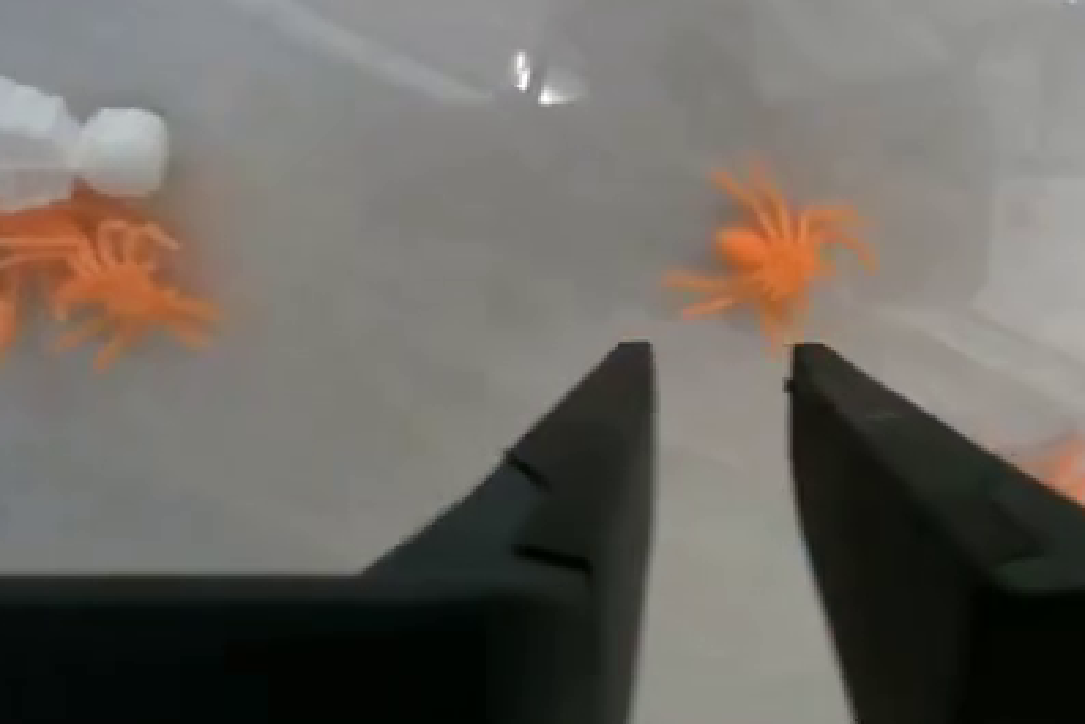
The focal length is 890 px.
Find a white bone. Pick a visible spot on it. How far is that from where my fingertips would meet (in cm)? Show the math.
Where the fingertips would meet: pixel (741, 396), depth ≈ 10.9 cm
White bone: pixel (20, 146), depth ≈ 12.9 cm
Ahead = object depth - fingertip depth = 12.9 - 10.9 = 2.0 cm
Right of the fingertips ≈ -10.4 cm
Down from the fingertips ≈ -3.3 cm
Straight-line distance = √(ahead² + right² + down²) = √(2.0² + (-10.4)² + (-3.3)²) = 11.1 cm
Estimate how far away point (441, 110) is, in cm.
14.4
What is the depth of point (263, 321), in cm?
15.2
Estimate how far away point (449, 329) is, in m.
0.15
